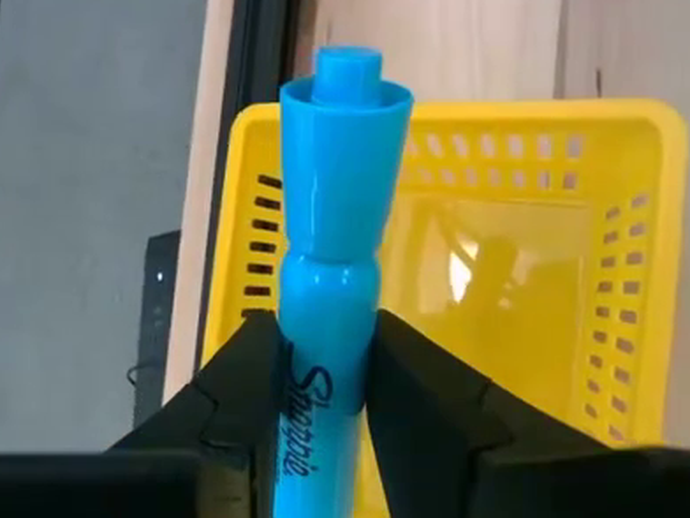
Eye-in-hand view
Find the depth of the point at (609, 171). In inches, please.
~6.2 in

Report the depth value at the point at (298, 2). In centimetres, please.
~22.5 cm

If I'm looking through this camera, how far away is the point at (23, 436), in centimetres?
~137.1 cm

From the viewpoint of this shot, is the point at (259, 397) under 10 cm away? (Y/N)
Y

